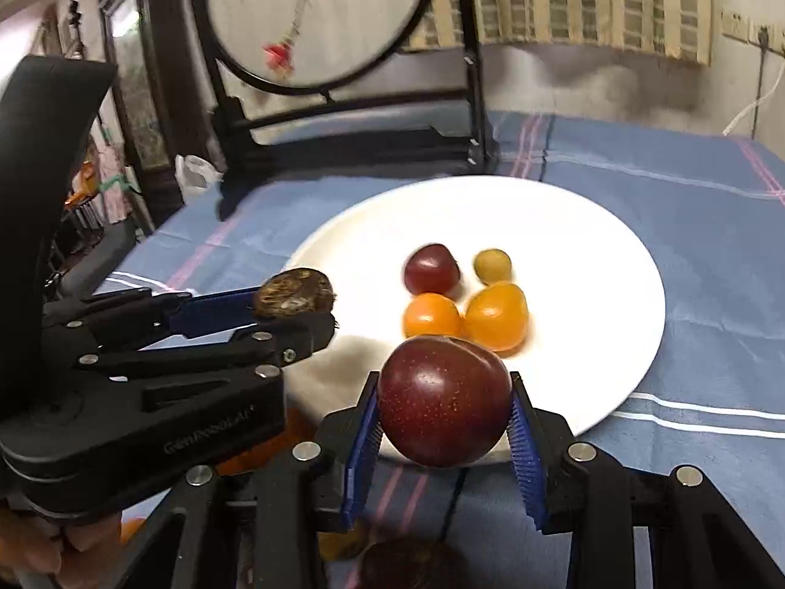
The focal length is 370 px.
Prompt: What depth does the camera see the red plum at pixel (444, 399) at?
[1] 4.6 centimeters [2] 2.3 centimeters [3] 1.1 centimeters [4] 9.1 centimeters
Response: 4

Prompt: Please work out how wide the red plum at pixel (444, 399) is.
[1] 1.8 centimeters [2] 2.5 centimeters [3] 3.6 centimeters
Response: 3

